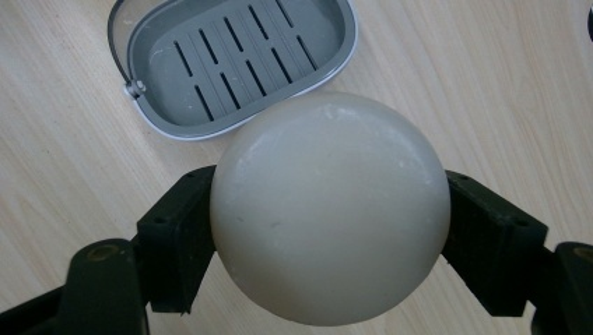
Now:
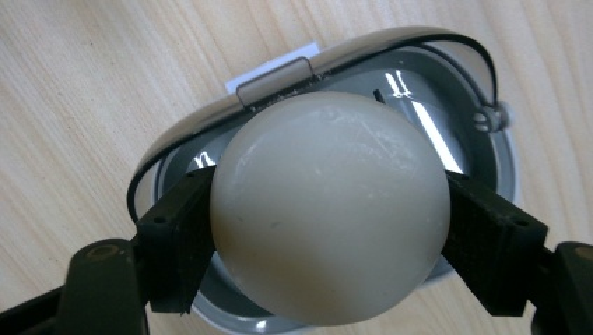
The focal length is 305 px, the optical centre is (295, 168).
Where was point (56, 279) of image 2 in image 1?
[47, 168]
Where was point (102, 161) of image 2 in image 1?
[87, 66]
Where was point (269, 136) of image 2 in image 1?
moved
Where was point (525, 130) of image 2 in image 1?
[390, 36]
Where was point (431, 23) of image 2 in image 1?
out of view
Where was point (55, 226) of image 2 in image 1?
[48, 121]
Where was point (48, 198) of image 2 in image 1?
[44, 97]
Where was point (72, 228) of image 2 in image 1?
[62, 122]
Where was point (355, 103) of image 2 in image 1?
moved
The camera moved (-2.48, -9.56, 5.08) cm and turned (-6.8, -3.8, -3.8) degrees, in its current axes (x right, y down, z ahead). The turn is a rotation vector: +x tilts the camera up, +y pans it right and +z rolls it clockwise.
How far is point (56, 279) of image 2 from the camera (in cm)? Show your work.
Same point in image 1: (47, 168)
Lens distortion: small
With the camera's turn undone = (47, 168) rotated by (6.8, 3.8, 3.8) degrees = (78, 117)
Parallax in y = 117 - 279 = -162 px
Pixels from centre = 117 - 168 = -51 px
Depth = (focal length * move down - pixels from centre * move ahead) / parallax = (305 * (-9.56) - (-51) * 5.08) / (-162) = (-2915.8 - (-259.08)) / (-162) = -2656.72 / (-162) = 16.4 cm
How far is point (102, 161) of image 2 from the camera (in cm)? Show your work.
Same point in image 1: (87, 66)
Lens distortion: small
With the camera's turn undone = (87, 66) rotated by (6.8, 3.8, 3.8) degrees = (114, 16)
Parallax in y = 16 - 161 = -145 px
Pixels from centre = 16 - 168 = -152 px
Depth = (focal length * move down - pixels from centre * move ahead) / parallax = (305 * (-9.56) - (-152) * 5.08) / (-145) = (-2915.8 - (-772.16)) / (-145) = -2143.64 / (-145) = 14.8 cm
